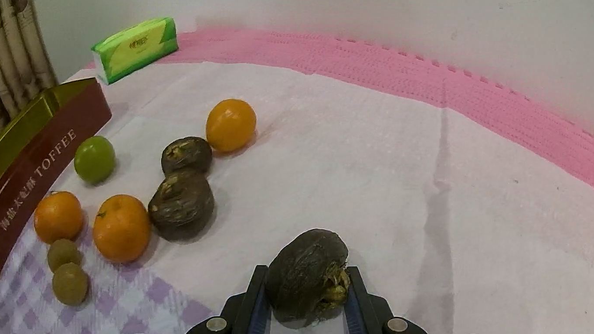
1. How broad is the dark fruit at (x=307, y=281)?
The dark fruit at (x=307, y=281): about 3.1 cm.
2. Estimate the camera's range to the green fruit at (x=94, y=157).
About 15.5 cm.
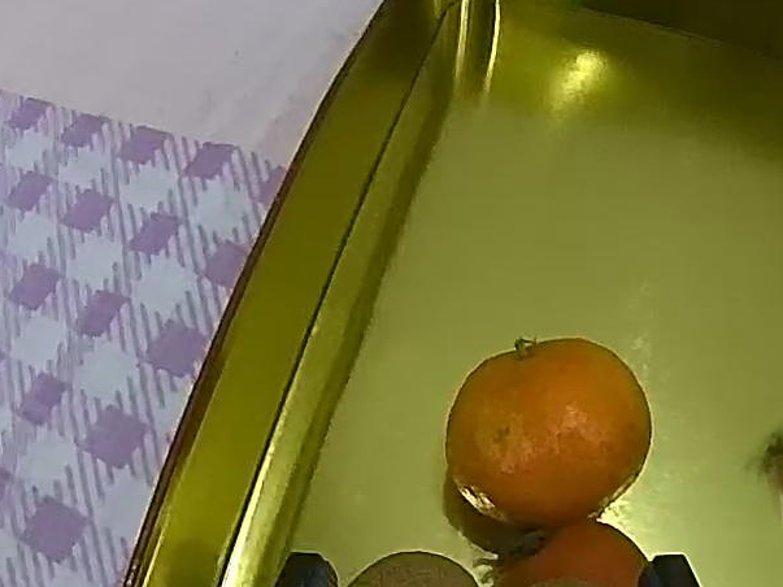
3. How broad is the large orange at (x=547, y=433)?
The large orange at (x=547, y=433): about 3.9 cm.
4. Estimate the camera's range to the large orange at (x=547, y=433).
About 14.4 cm.
